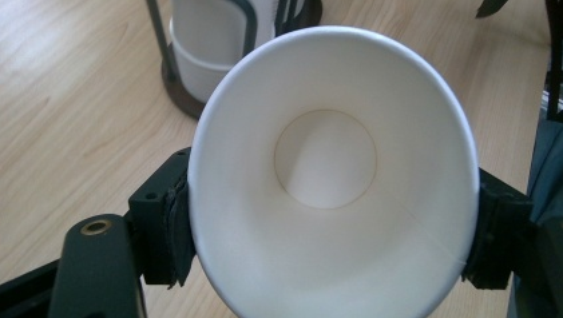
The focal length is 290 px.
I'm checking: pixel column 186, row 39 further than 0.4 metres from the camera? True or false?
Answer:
False.
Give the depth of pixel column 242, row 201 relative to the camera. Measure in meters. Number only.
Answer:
0.093
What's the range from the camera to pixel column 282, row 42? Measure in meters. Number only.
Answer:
0.071
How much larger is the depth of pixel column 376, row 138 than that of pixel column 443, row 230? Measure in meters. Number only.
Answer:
0.030
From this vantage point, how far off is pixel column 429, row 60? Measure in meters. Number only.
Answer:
0.319
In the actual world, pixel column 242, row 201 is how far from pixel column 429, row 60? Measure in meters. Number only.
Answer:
0.311
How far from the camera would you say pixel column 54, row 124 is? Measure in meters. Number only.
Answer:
0.232
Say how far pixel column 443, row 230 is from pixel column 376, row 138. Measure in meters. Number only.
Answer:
0.041
